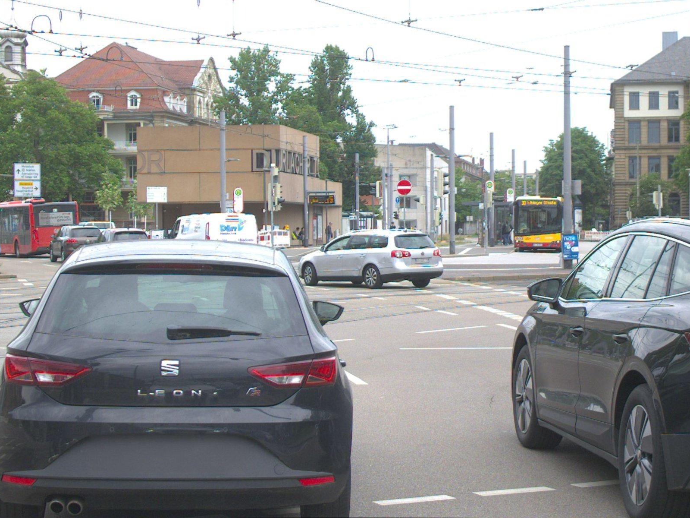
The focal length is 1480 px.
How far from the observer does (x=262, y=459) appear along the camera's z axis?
636cm

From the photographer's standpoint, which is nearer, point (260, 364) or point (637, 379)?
point (260, 364)

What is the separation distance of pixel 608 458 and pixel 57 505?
358cm

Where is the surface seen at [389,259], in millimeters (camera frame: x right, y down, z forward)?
(1115, 10, 37324)

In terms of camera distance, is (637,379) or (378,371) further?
(378,371)

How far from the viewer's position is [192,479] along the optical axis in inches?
245

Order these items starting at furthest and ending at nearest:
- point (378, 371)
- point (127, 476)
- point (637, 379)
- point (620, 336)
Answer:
1. point (378, 371)
2. point (620, 336)
3. point (637, 379)
4. point (127, 476)

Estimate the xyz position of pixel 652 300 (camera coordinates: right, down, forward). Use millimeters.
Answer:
(1763, 233, 8471)

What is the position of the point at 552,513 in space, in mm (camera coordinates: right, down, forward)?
(1149, 1393, 8179)

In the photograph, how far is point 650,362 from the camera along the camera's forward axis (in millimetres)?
7740

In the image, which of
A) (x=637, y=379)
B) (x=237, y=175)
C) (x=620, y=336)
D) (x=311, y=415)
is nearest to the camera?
(x=311, y=415)

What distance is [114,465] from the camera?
20.4 feet

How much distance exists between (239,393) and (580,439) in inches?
128

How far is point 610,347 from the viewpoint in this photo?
27.5ft

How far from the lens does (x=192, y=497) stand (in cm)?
623

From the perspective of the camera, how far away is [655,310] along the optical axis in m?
8.07

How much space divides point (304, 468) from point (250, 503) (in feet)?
0.97

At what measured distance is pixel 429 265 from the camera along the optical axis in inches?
1456

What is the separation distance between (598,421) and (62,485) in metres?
3.44

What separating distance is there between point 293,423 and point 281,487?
28 cm

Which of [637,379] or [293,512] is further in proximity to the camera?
[637,379]

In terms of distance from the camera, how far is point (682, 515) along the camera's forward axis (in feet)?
23.1

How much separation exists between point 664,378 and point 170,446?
259 cm
